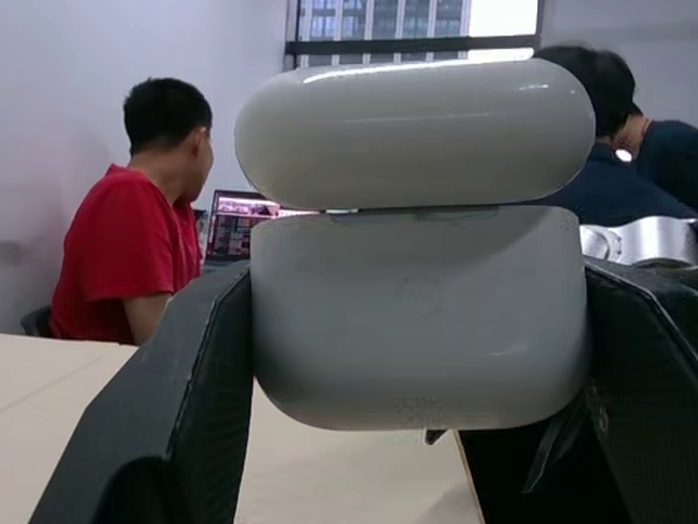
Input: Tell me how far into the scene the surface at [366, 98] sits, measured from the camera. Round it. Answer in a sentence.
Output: Seen from the camera, the surface at [366, 98] lies at a depth of 8 cm.
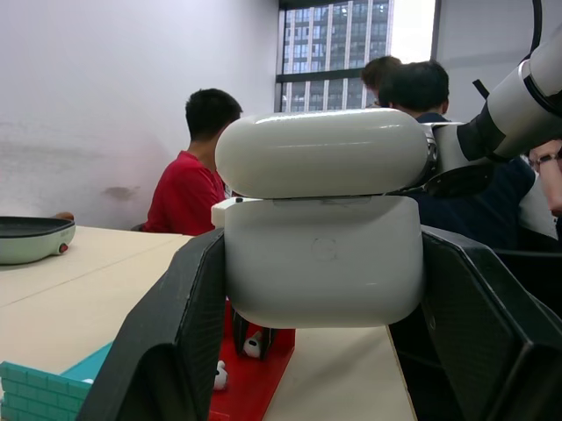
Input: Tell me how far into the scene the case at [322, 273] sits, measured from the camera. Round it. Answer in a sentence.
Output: Seen from the camera, the case at [322, 273] lies at a depth of 8 cm.
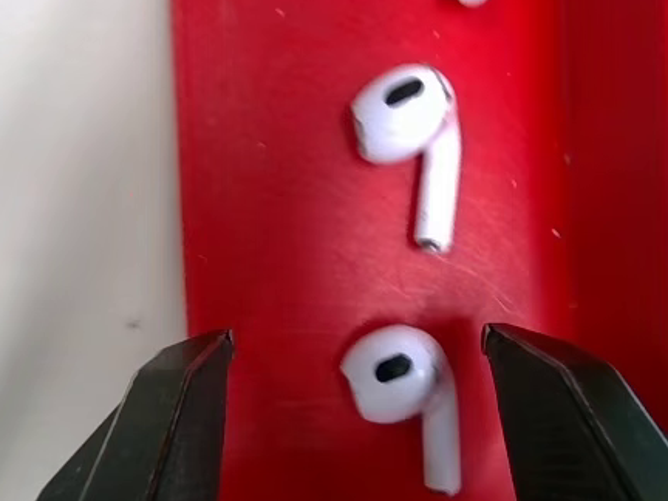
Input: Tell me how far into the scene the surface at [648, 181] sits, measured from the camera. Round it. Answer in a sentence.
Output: Seen from the camera, the surface at [648, 181] lies at a depth of 9 cm.
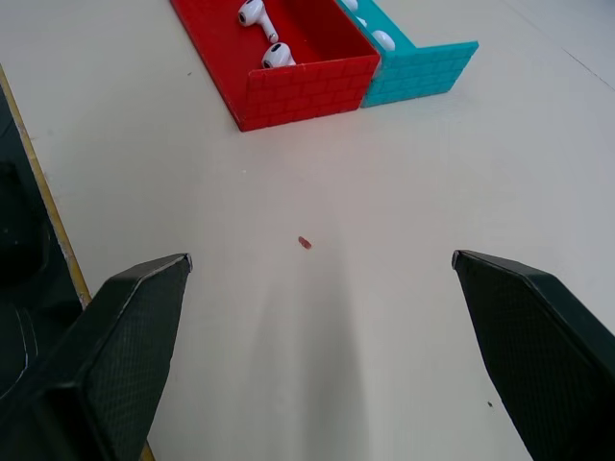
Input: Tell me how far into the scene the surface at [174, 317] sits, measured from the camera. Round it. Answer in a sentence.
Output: Seen from the camera, the surface at [174, 317] lies at a depth of 9 cm.
